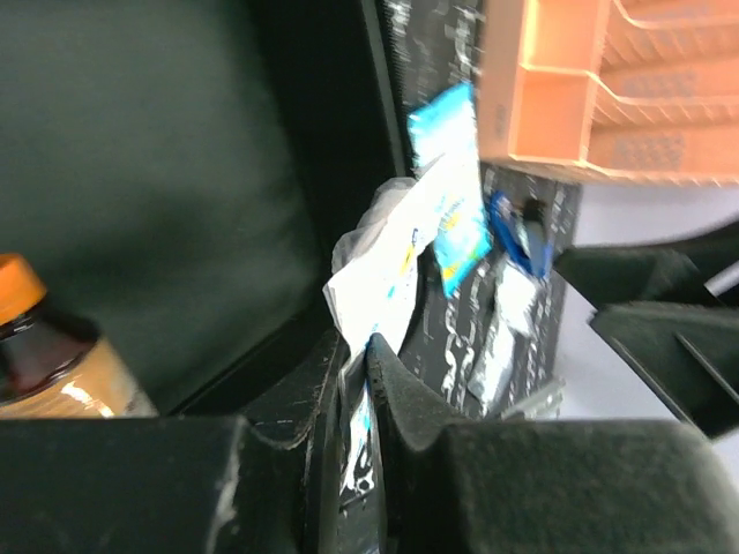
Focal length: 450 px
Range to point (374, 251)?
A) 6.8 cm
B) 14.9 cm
B)
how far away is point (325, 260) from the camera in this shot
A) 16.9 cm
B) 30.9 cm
B)
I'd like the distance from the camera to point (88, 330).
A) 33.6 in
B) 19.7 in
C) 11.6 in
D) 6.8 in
D)
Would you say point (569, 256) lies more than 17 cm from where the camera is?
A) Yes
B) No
A)
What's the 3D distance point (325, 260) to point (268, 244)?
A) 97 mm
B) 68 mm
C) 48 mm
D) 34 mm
C)
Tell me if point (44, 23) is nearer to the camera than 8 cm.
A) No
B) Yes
A)
